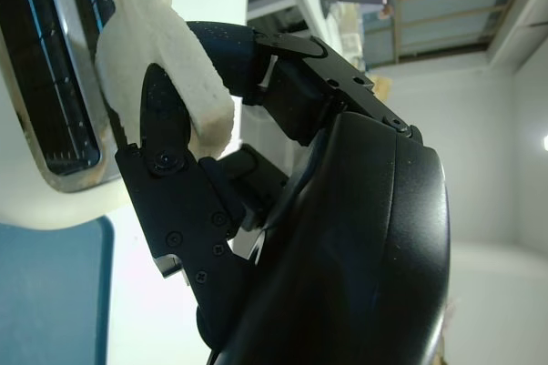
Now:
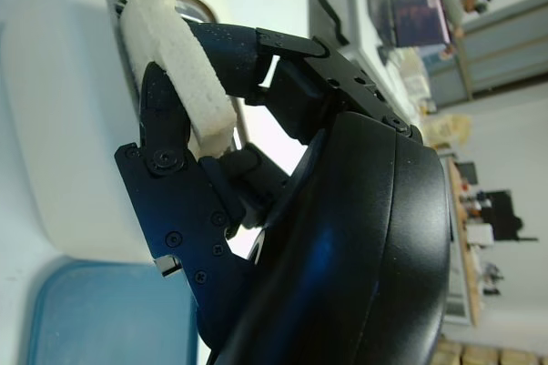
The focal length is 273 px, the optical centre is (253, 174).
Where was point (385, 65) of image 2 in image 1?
[326, 17]
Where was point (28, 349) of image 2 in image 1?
out of view
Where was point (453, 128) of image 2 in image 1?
[377, 90]
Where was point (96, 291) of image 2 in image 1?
out of view
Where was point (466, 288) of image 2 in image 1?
hidden
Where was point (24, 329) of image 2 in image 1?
out of view
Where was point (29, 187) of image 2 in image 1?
out of view
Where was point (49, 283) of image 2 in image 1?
out of view
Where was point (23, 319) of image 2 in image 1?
out of view
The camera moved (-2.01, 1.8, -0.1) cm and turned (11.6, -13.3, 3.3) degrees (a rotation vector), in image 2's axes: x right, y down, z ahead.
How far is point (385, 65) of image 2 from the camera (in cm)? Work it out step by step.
Same point in image 1: (326, 17)
Lens distortion: small
With the camera's turn undone = (326, 17) rotated by (-11.6, 13.3, -3.3) degrees = (381, 68)
Parallax in x = 381 − 385 = -4 px, too small to triangulate
Estimated depth ≈ 132.9 cm
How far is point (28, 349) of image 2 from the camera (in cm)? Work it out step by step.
Same point in image 1: out of view, so can't triangulate
Estimated depth ≈ 22.9 cm
